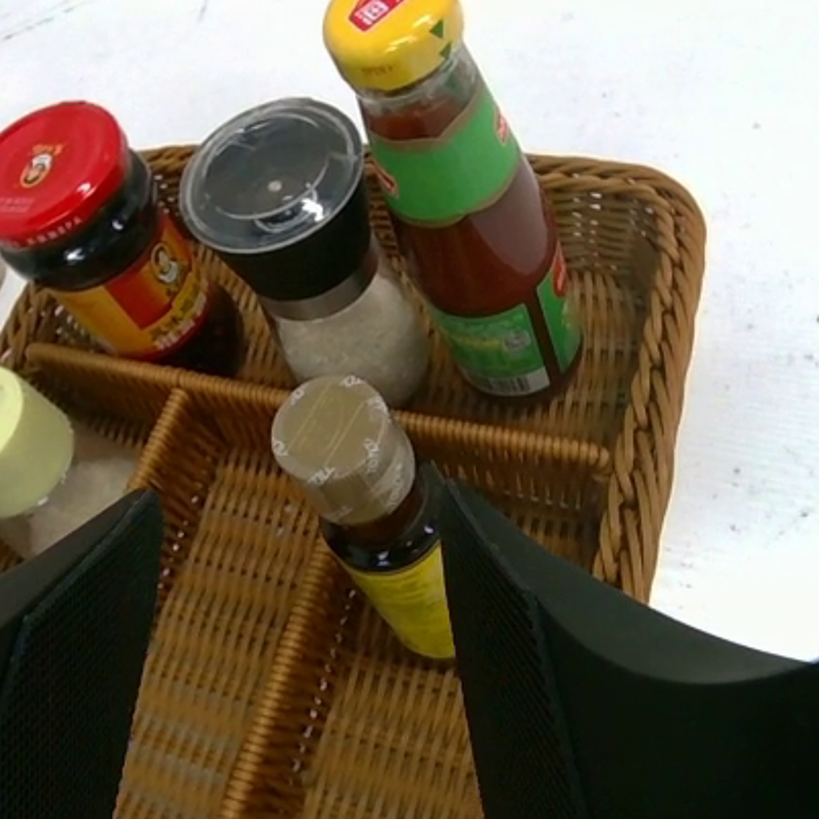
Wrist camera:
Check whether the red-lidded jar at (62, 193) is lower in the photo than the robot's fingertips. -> no
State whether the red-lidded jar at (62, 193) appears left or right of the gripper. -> left
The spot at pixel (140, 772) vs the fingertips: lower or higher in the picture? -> lower
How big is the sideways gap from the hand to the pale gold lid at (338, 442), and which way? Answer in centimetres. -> right 0.8 cm
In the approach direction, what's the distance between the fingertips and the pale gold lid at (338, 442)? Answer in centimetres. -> about 2.7 cm
